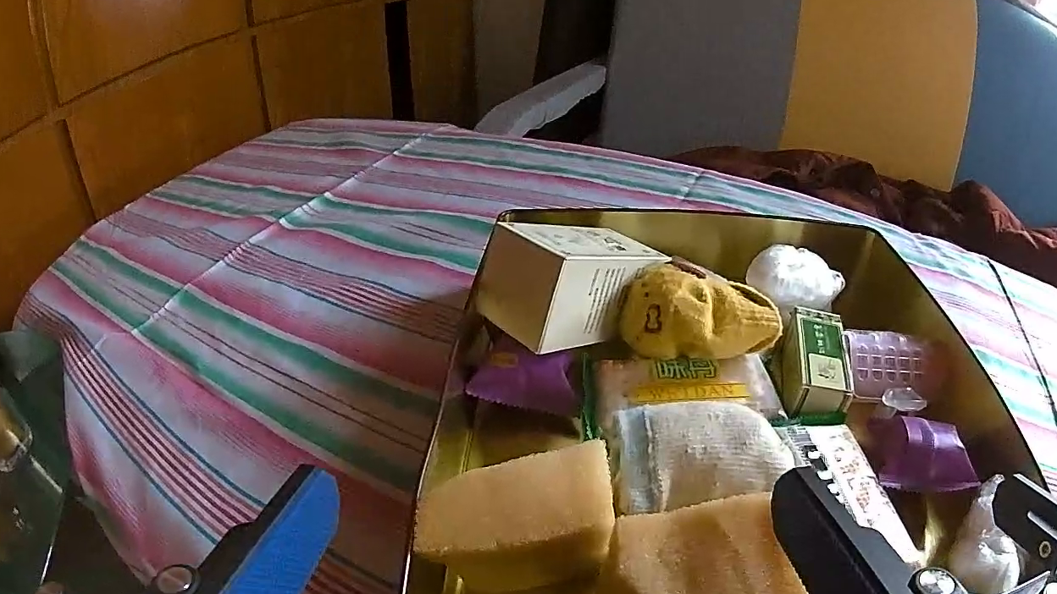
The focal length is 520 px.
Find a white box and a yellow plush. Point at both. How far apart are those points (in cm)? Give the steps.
White box: at (557, 283), depth: about 23.5 cm
Yellow plush: at (693, 308), depth: about 24.6 cm
Gap in the image plane: about 6.6 cm
Depth gap = 24.6 - 23.5 = 1.1 cm
Distance = sqrt(gap in the image plane^2 + depth gap^2) = sqrt(6.6^2 + 1.1^2) = 6.7 cm
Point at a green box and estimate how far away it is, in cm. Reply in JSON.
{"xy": [816, 363], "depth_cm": 24.9}
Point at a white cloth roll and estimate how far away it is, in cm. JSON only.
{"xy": [693, 452], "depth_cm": 18.9}
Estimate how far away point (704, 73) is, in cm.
91.8
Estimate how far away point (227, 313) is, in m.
0.333
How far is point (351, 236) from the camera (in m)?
0.415
